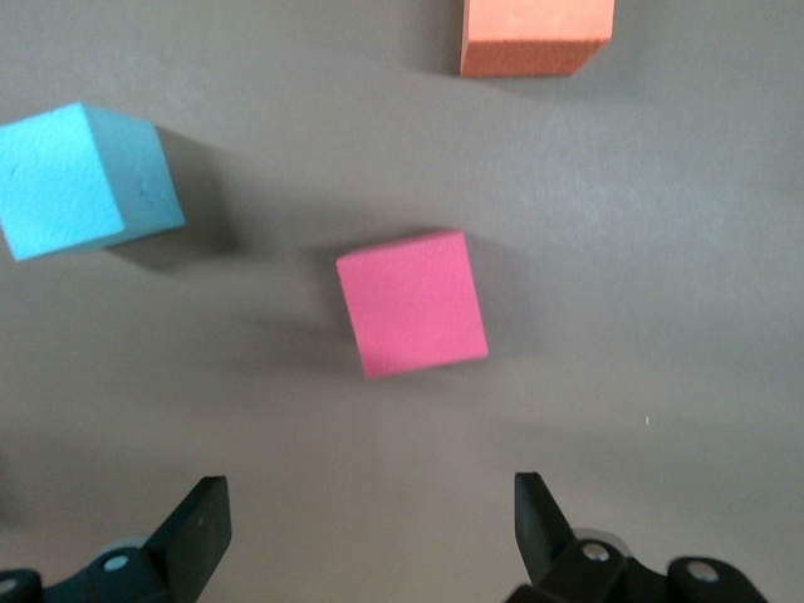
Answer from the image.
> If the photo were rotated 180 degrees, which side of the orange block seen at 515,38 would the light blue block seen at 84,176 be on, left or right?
right
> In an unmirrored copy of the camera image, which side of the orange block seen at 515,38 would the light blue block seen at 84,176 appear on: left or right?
left
